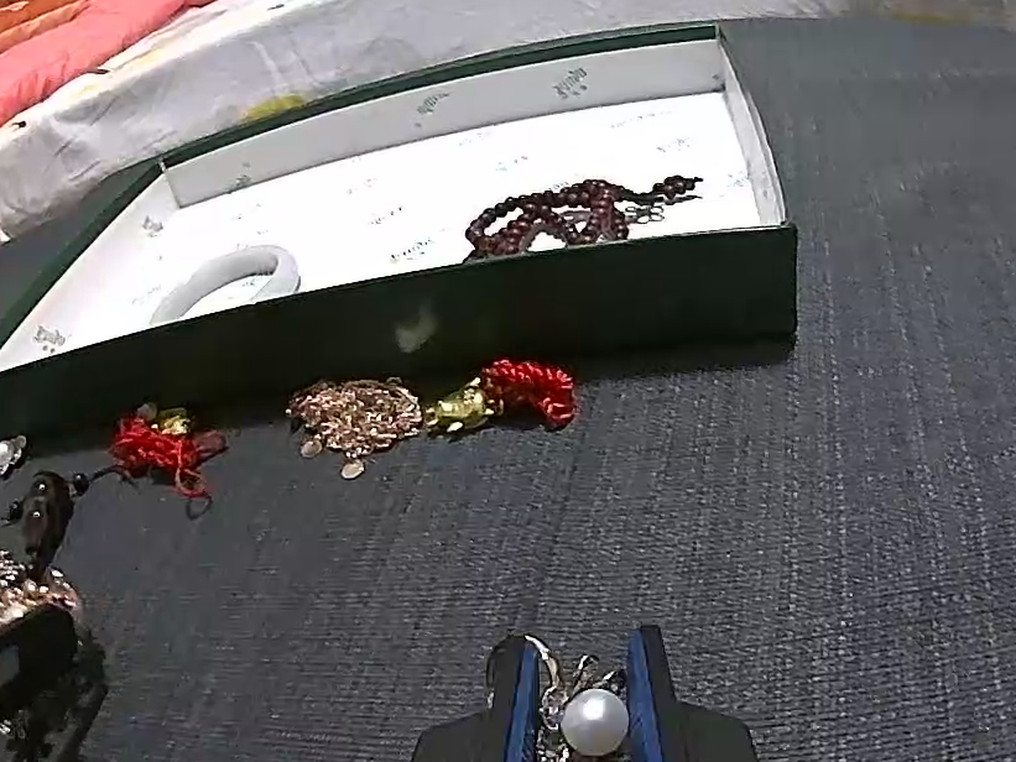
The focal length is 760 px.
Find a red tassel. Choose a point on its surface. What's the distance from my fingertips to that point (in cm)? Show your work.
Where the fingertips would meet: pixel (589, 680), depth ≈ 12.9 cm
Red tassel: pixel (535, 386), depth ≈ 19.2 cm
Ahead = object depth − fingertip depth = 19.2 − 12.9 = 6.3 cm
Right of the fingertips ≈ -1.3 cm
Down from the fingertips ≈ -5.8 cm
Total distance = √(ahead² + right² + down²) = √(6.3² + (-1.3)² + (-5.8)²) = 8.7 cm
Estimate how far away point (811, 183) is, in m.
0.260
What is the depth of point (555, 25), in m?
0.540
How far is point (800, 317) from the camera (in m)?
0.206
